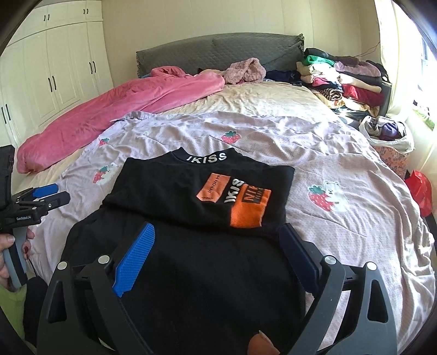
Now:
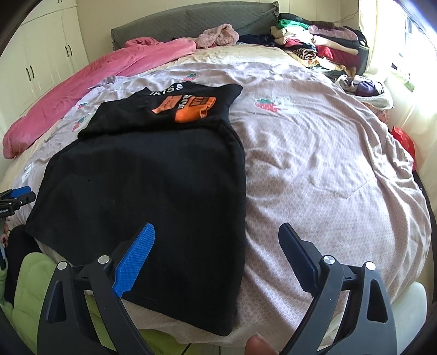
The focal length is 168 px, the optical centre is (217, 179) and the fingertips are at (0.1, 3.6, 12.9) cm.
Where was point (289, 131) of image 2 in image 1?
[342, 243]
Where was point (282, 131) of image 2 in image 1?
[337, 245]
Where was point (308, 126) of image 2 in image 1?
[358, 230]
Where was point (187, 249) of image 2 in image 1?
out of view
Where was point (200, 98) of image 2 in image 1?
[253, 189]
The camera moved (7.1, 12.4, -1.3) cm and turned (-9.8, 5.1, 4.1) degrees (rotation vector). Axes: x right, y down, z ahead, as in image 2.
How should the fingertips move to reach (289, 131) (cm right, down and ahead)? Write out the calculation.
Same point in image 1: (342, 243)
Lens distortion: too large to triangulate
Depth by eye ≈ 23.6 cm
Right of the camera ≈ 11.2 cm
Down from the camera ≈ -7.4 cm
Offset = (right, down, depth) - fingertips = (11.2, -7.4, 23.6) - (0.1, 3.6, 12.9) = (11.1, -11.0, 10.7) cm
Would closing now pinch that exact spot? no
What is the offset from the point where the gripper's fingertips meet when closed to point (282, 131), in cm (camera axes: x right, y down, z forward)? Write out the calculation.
Same point in image 1: (337, 245)
Lens distortion: too large to triangulate
Depth by eye ≈ 23.4 cm
Right of the camera ≈ 9.8 cm
Down from the camera ≈ -7.2 cm
Offset = (right, down, depth) - fingertips = (9.8, -7.2, 23.4) - (0.1, 3.6, 12.9) = (9.7, -10.8, 10.5) cm
Would closing now pinch that exact spot? no
